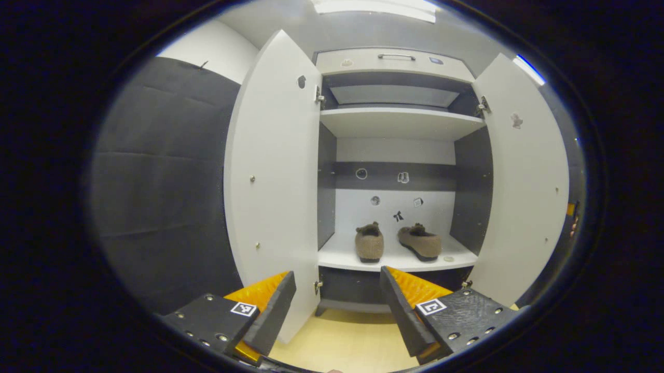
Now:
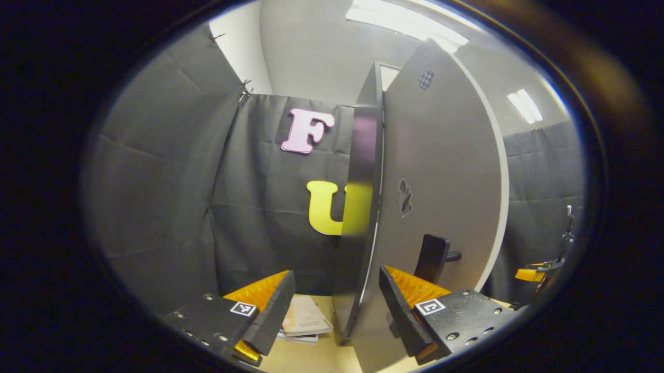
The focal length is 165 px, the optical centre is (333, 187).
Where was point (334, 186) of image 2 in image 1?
hidden
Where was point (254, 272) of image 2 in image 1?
hidden
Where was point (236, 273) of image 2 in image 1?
hidden
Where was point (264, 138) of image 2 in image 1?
hidden
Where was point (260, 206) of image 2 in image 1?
hidden
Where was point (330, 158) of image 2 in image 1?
hidden
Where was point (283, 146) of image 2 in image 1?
hidden
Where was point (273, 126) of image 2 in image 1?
hidden
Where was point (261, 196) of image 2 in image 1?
hidden
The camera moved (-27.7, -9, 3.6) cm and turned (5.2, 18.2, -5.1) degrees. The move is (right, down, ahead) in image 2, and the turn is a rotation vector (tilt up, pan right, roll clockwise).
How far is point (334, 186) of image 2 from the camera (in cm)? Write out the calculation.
Match in image 1: hidden, so can't triangulate
Depth ≈ 95.0 cm
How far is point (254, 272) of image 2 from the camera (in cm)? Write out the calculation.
Match in image 1: hidden, so can't triangulate
Depth ≈ 73.7 cm
